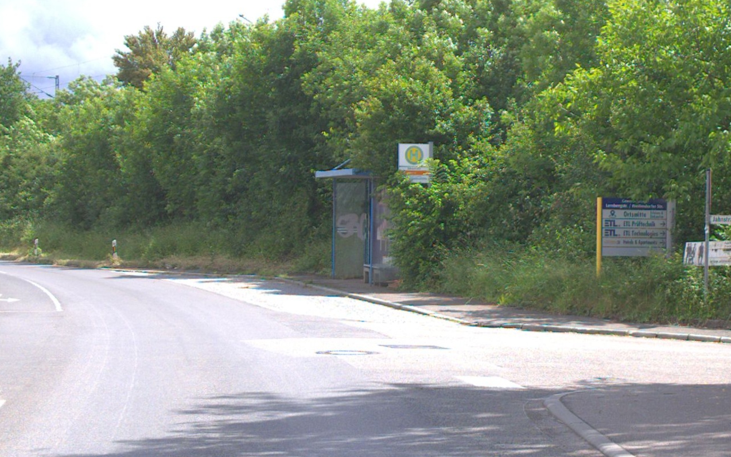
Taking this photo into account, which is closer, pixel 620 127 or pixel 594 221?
pixel 620 127

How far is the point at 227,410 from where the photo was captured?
1603cm

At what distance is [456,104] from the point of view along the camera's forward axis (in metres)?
46.2

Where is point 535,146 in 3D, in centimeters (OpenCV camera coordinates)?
(380, -182, 4404)

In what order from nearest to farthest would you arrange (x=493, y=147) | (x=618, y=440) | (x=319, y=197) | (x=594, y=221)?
(x=618, y=440)
(x=594, y=221)
(x=493, y=147)
(x=319, y=197)

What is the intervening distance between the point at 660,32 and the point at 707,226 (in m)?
3.66

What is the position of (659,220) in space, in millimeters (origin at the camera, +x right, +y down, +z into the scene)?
(5375, -144, 35913)

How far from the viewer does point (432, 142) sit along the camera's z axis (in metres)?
46.1

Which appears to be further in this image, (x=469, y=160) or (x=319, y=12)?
(x=319, y=12)

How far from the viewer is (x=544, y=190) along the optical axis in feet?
140

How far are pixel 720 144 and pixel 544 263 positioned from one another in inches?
207

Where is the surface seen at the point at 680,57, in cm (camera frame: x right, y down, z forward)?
(581, -313, 3620)

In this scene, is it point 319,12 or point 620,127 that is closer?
point 620,127

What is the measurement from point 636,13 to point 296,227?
31.0m

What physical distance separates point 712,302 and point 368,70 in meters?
23.0

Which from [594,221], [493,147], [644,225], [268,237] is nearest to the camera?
[644,225]

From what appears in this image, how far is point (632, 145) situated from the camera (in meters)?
38.1

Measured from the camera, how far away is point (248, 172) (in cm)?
7058

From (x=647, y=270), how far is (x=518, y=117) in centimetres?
1250

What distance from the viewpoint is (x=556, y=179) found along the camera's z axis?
43888 mm

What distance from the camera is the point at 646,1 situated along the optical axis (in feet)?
125

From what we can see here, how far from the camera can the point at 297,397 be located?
17287 mm

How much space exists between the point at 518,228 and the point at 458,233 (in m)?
2.52
